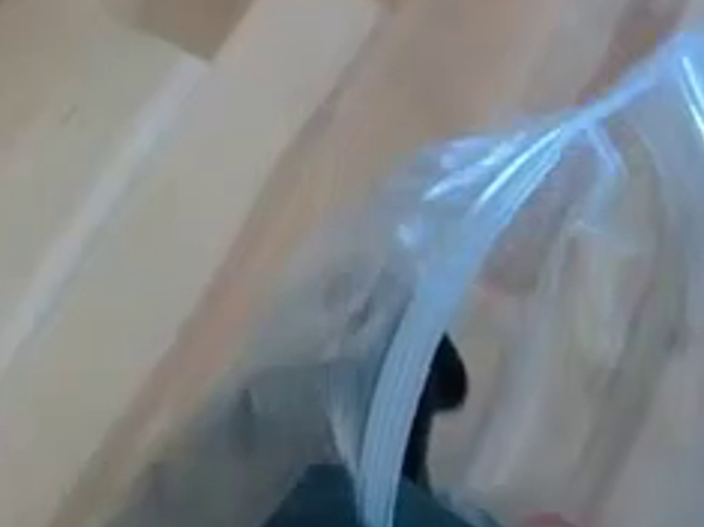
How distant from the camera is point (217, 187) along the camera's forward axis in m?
0.300

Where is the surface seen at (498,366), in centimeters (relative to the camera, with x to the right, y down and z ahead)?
(4.2, 3.1, 28.9)

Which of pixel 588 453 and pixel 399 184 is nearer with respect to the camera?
pixel 588 453

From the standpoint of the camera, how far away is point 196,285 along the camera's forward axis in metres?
0.283

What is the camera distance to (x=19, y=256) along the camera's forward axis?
0.276 metres

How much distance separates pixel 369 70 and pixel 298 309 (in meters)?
0.092

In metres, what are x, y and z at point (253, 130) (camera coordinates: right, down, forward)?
(-0.032, -0.042, 0.312)

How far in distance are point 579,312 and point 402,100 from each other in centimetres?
9.0

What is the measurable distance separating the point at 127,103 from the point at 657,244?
17.3 centimetres

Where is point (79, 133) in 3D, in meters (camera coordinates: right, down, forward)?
(-0.085, -0.040, 0.298)

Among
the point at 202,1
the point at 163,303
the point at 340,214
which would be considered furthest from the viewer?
the point at 202,1

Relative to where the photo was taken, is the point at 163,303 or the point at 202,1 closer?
the point at 163,303

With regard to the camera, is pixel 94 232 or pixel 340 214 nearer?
pixel 94 232

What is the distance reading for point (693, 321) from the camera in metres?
0.309

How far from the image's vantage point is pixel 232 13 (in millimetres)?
331

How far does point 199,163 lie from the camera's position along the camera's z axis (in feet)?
0.992

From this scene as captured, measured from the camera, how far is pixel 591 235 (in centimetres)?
31.8

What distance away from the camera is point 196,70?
1.041 feet

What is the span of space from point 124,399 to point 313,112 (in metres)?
0.114

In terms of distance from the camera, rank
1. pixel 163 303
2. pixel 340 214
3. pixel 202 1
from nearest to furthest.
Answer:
pixel 163 303 → pixel 340 214 → pixel 202 1

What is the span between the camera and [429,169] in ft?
1.046

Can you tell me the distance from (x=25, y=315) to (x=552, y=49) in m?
0.202

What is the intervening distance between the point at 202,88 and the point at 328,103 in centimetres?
4.1
